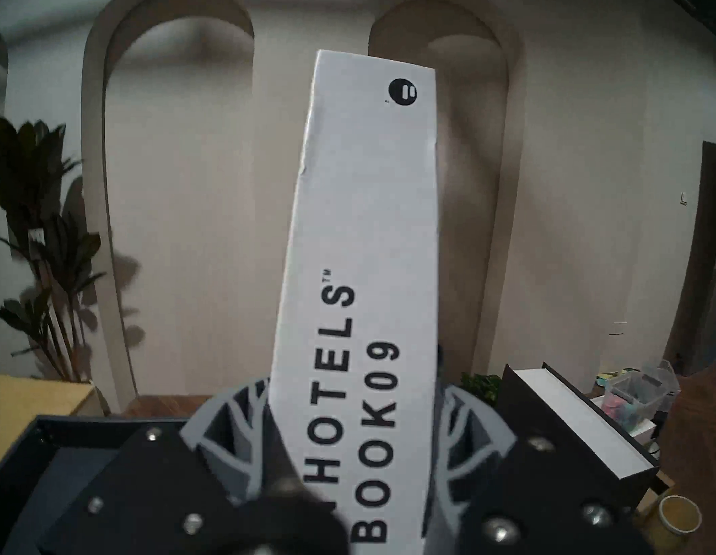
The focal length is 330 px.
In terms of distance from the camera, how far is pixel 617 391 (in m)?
1.259

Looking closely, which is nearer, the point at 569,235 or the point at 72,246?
the point at 72,246

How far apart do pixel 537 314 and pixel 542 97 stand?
1.140 m

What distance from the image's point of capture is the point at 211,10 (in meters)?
1.363

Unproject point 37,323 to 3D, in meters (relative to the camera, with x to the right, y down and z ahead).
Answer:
(-1.433, 0.200, 1.213)

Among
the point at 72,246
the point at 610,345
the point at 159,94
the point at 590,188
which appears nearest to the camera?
the point at 72,246

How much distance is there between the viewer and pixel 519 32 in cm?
141.5

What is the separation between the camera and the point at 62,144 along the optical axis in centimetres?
124.0

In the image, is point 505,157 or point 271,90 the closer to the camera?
point 271,90

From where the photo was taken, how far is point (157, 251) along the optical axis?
5.321ft

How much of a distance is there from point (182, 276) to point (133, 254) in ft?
0.913

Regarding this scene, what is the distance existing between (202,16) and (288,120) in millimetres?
730

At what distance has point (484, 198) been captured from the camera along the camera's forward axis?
179.8 cm

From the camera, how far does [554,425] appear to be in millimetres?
246

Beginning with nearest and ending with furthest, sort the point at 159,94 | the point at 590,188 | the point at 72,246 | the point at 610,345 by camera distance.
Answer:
the point at 72,246
the point at 159,94
the point at 590,188
the point at 610,345

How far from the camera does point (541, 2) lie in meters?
1.384

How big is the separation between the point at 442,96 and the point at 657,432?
6.727ft

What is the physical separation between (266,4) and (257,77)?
0.325m

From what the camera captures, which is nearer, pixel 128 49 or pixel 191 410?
pixel 128 49

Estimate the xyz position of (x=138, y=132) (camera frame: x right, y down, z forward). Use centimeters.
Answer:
(-107.3, -72.2, 146.1)

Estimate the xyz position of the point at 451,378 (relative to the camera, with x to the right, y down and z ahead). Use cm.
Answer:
(60.6, 64.5, 207.6)

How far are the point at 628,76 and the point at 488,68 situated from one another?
33.23 inches

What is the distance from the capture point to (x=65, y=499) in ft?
1.042
